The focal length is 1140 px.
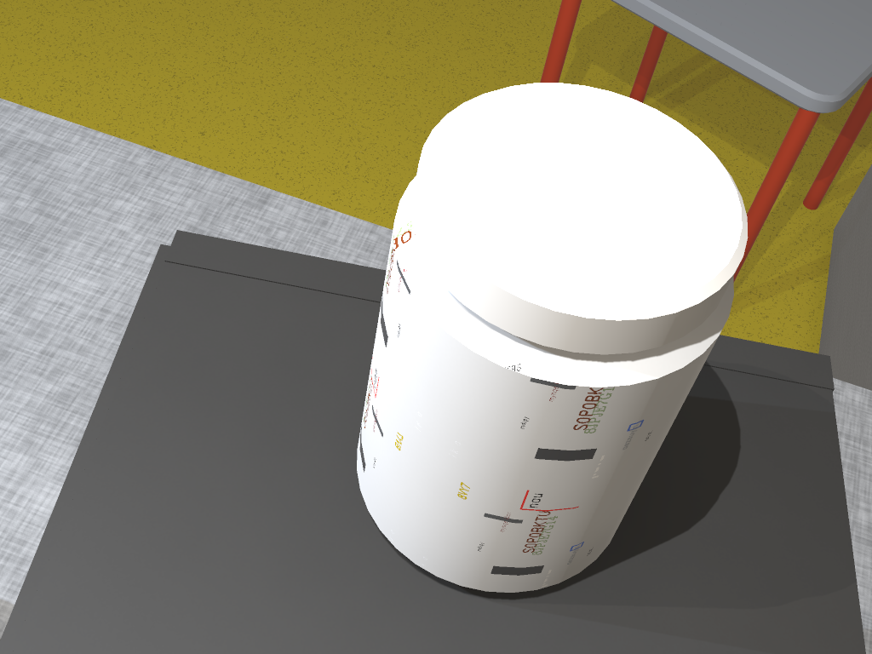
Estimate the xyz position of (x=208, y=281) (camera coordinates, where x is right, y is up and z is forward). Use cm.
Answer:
(-7.4, 1.5, 37.1)

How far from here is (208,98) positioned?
1987mm

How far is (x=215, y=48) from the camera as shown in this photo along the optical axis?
207.6 centimetres

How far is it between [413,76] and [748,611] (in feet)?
6.143

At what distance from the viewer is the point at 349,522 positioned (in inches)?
12.68

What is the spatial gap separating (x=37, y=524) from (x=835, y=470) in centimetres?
42.4

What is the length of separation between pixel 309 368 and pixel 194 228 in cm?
42.9

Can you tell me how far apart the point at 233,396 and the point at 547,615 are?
0.372ft

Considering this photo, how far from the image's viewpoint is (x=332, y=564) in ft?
1.027

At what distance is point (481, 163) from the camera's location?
247 mm

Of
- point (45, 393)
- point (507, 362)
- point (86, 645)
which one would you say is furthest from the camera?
point (45, 393)

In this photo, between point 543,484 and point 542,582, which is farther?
point 542,582

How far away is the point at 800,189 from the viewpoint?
2059 mm

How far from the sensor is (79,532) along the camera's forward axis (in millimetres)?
308

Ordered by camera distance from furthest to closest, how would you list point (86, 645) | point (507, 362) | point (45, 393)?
point (45, 393) > point (86, 645) > point (507, 362)

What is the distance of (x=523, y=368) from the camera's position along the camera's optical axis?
237mm

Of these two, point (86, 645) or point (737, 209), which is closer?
point (737, 209)

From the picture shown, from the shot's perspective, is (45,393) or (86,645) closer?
(86,645)

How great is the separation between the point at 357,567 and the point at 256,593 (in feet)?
0.093

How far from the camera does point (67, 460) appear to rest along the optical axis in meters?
0.633

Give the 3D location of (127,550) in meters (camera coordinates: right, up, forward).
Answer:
(-0.083, -0.060, 0.307)

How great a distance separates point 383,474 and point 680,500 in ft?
0.326

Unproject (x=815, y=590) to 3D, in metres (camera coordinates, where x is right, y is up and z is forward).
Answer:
(0.110, -0.076, 0.330)
